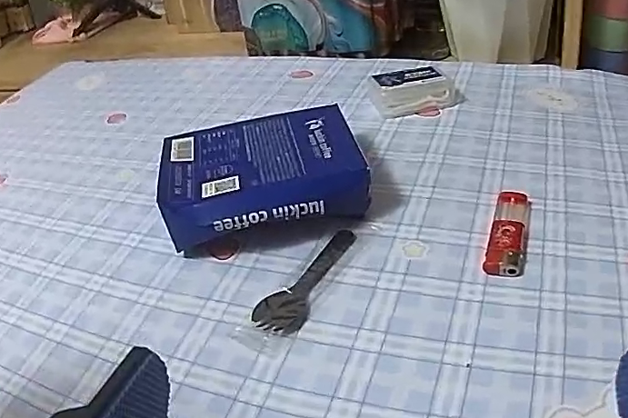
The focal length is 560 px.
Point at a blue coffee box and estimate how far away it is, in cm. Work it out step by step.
Position in the image: (262, 176)
Opposite edges: (156, 199), (364, 156)
Size in the image = sqrt((364 - 156)^2 + (199 - 156)^2) = 212 px
Real size ≈ 15.1 cm
Depth = focal length * real size / size in the image = 560 * 15.1 / 212 = 39.9 cm
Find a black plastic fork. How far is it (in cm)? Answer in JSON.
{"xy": [303, 285], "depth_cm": 35.0}
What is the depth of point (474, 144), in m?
0.492
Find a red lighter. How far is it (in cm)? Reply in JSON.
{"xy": [509, 233], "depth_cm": 37.2}
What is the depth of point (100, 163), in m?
0.502
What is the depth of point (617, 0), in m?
0.597
